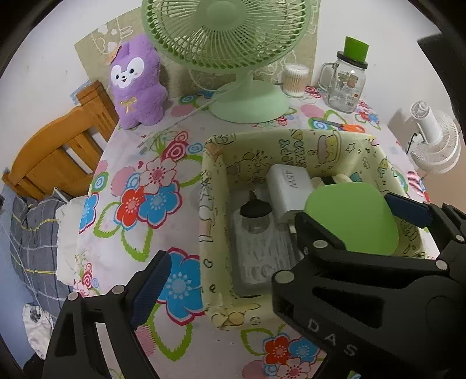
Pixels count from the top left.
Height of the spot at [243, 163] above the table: 6.3 cm
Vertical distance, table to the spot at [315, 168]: 4.7 cm
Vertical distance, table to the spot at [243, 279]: 2.0 cm
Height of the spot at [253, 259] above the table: 2.1 cm
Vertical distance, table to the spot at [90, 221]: 0.0 cm
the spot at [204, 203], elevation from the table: 9.9 cm
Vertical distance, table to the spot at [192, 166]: 0.0 cm
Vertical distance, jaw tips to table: 7.9 cm
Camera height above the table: 21.0 cm
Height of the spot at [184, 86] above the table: 2.5 cm
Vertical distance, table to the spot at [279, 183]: 6.4 cm
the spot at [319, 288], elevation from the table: 14.5 cm
